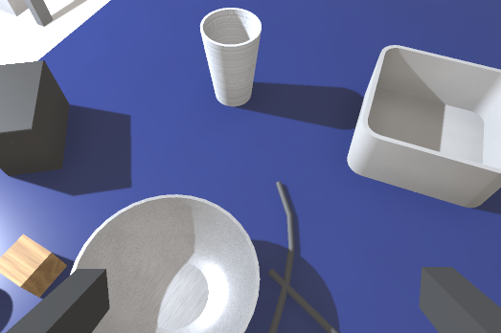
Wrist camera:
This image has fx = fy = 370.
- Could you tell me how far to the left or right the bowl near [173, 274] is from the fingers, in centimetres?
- Probably 8.2cm left.
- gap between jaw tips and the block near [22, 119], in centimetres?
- Around 34.8cm to the block near [22, 119].
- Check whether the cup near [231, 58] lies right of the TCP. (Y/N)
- N
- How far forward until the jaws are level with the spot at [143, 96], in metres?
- Something like 0.379m.
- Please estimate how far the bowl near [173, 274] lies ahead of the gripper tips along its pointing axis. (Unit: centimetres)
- Something like 22.2cm.
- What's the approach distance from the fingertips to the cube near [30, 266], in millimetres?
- 194mm along the approach axis.
